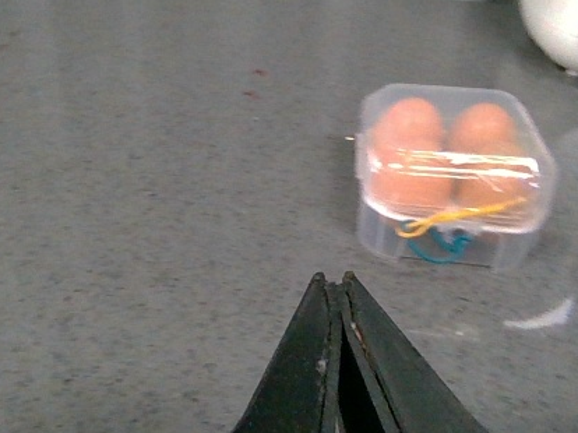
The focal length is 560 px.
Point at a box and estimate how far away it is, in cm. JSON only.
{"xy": [454, 168], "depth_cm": 28.4}
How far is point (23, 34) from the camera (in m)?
0.55
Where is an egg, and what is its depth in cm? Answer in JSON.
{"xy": [486, 122], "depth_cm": 32.2}
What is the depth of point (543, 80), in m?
0.52
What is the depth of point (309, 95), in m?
0.47
